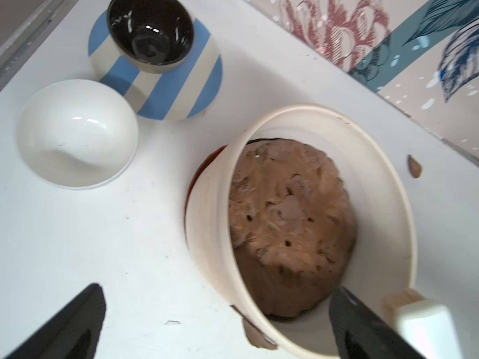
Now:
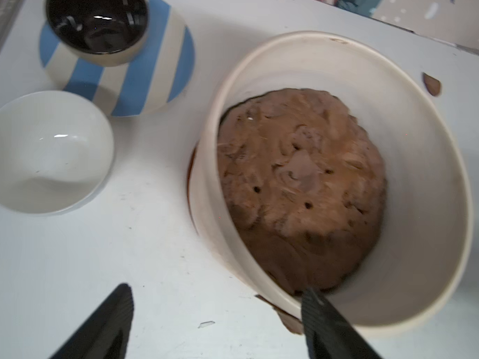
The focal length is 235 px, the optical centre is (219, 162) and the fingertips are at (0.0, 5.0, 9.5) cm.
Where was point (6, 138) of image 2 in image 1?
[47, 110]
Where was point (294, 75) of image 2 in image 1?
[302, 133]
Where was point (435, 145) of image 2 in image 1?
[399, 225]
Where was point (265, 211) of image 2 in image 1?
[251, 238]
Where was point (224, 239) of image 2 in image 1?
[219, 251]
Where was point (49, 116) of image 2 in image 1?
[88, 101]
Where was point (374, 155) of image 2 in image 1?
[350, 216]
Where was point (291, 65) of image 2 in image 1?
[301, 125]
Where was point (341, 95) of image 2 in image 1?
[336, 159]
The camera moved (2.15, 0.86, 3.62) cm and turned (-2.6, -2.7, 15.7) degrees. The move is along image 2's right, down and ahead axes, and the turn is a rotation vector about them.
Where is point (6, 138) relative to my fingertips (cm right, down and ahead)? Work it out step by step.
In image 1: (47, 110)
Lens distortion: small
Without the rotation = (47, 110) rotated by (2.6, 2.7, -15.7) degrees = (54, 147)
Disparity in x = 54 - 6 = 48 px
Pixels from centre = 54 - 219 = -165 px
Depth = (focal length * move right - pixels from centre * move ahead) / disparity = (235 * 2.15 - (-165) * 3.62) / 48 = (505.25 - (-597.3)) / 48 = 1102.55 / 48 = 23.0 cm
Right of the camera = (x - centre x) * depth / focal length = (6 - 219) * 23.0 / 235 = -20.8 cm
Down from the camera = (y - centre y) * depth / focal length = (138 - 162) * 23.0 / 235 = -2.3 cm
Offset = (right, down, depth) - fingertips = (-20.8, -2.3, 23.0) - (0.0, 5.0, 9.5) = (-20.8, -7.3, 13.5) cm
Between the fingers? no
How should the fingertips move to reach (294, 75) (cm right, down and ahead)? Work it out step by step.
In image 1: (302, 133)
Lens distortion: small, but non-square pixels can throw off triangulation
Estimated depth ~ 23.1 cm
Right of the camera ~ 7.5 cm
Down from the camera ~ -8.0 cm
Offset = (right, down, depth) - fingertips = (7.5, -8.0, 23.1) - (0.0, 5.0, 9.5) = (7.5, -13.0, 13.6) cm
Between the fingers? no
